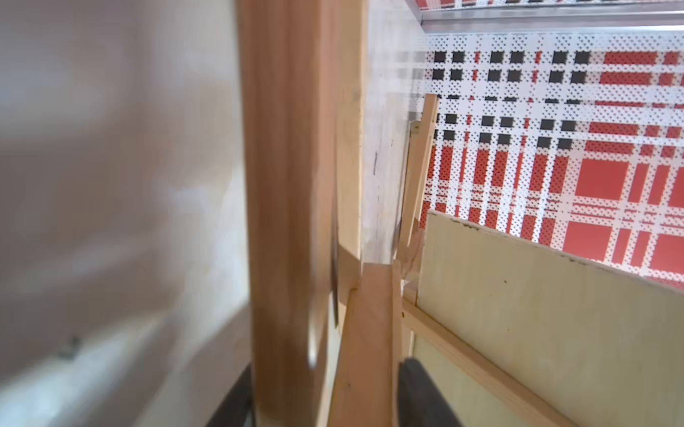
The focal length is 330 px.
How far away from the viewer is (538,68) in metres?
0.60

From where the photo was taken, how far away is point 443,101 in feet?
2.20

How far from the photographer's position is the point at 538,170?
2.148 feet

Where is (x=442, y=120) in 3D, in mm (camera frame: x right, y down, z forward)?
(204, -182, 680)

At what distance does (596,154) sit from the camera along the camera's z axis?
61.7 cm

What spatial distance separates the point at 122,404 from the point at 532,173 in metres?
0.73

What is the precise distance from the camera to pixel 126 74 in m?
0.06

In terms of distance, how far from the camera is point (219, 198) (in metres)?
0.10

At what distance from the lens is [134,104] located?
6.5 centimetres

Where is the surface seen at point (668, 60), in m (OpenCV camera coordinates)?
(0.535, -0.237, 0.548)

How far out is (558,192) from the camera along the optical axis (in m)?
0.66

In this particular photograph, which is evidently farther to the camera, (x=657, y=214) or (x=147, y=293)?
(x=657, y=214)

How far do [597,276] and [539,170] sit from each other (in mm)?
455

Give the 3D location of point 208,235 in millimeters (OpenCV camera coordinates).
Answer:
(-38, 6, 95)

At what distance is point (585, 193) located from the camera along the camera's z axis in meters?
0.64

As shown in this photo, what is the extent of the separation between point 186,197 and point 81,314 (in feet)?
0.10

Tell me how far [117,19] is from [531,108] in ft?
2.33

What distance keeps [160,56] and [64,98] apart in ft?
0.07

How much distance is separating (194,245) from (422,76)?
0.61 m

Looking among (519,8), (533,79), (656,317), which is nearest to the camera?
(656,317)

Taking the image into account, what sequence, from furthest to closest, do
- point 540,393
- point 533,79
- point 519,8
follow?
point 533,79 → point 519,8 → point 540,393

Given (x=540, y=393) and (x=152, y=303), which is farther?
(x=540, y=393)

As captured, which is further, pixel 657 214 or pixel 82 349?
pixel 657 214
